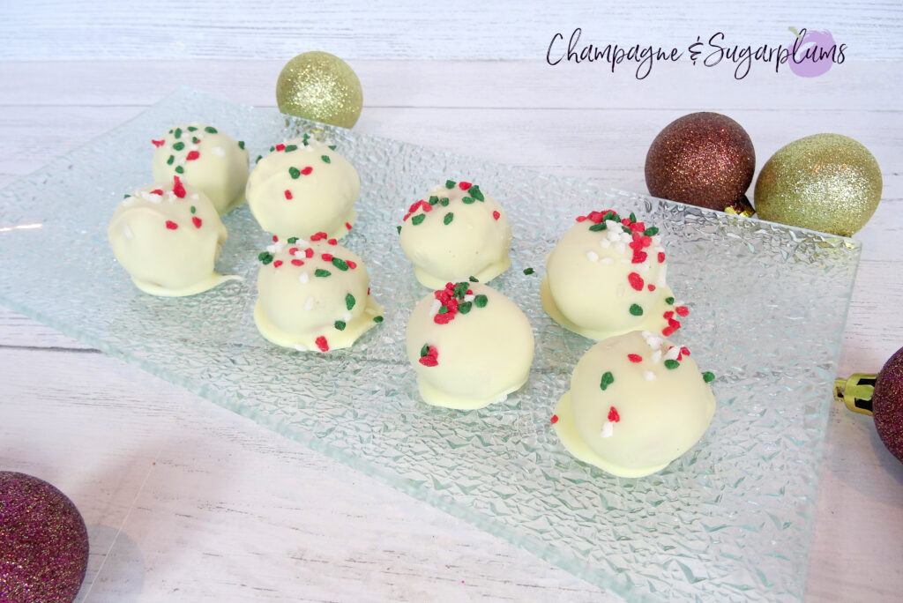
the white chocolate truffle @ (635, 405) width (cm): 3
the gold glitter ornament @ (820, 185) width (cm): 4
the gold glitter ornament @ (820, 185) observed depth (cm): 29
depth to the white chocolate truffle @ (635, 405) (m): 0.23
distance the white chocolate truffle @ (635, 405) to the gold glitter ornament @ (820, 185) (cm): 11
